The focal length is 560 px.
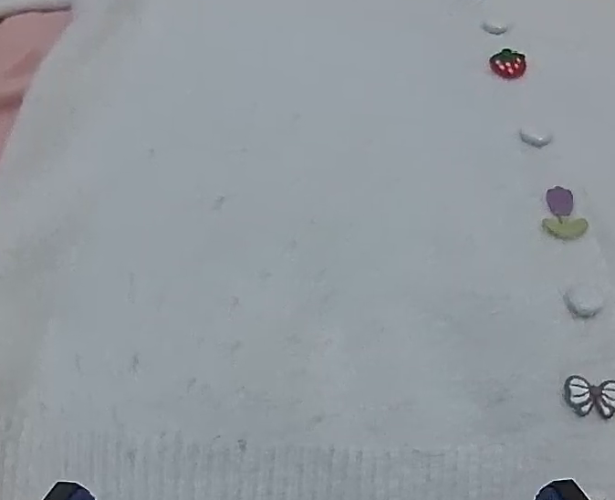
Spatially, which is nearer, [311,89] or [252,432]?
[252,432]

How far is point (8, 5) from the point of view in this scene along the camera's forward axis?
291 mm

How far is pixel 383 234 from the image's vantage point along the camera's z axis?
8.47 inches

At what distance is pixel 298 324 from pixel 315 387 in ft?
0.08

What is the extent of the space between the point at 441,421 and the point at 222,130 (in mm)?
149

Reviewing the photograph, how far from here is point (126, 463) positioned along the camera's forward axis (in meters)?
0.17

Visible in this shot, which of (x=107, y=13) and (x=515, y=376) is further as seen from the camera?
(x=107, y=13)

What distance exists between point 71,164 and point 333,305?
0.419 ft

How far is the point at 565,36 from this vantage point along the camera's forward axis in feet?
0.99

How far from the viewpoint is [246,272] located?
20.4 centimetres

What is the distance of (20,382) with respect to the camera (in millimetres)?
177

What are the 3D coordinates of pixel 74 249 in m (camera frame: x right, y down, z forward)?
(-0.090, -0.002, 0.205)

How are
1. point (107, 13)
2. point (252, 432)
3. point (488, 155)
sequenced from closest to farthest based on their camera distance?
1. point (252, 432)
2. point (488, 155)
3. point (107, 13)

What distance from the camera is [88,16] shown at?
27.2 centimetres

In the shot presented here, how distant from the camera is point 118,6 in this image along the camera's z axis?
0.28 m

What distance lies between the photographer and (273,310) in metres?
0.20

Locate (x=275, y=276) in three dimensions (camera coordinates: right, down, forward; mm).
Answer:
(-12, 10, 203)

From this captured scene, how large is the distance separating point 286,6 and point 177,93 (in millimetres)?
88

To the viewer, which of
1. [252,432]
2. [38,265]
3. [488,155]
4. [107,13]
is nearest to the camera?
[252,432]

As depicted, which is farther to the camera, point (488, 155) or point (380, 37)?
point (380, 37)

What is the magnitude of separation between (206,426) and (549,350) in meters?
0.12

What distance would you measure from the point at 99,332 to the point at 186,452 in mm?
54

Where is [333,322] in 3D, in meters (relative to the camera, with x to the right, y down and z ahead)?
(0.009, 0.025, 0.194)
